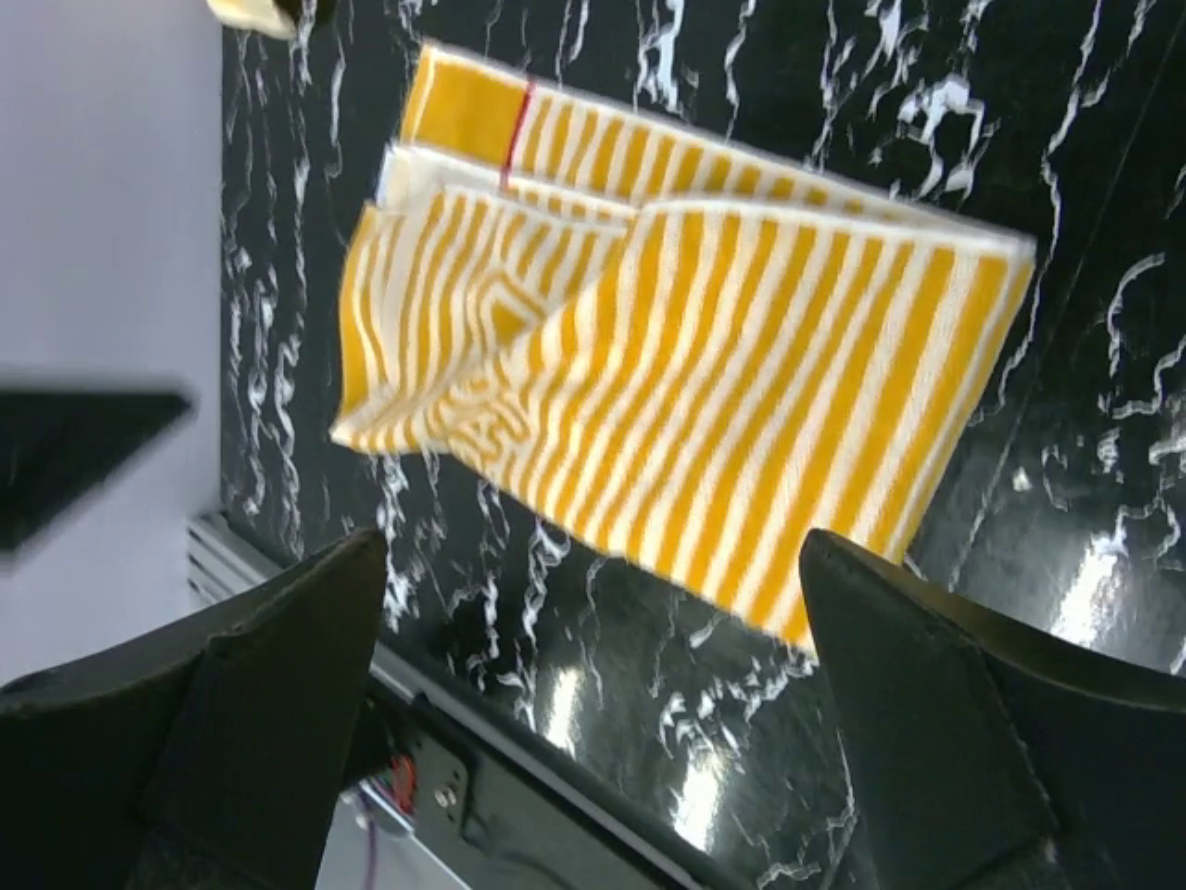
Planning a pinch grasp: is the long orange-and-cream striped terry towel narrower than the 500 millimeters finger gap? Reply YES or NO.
YES.
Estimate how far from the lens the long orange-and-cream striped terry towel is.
Estimated at 320 millimeters.
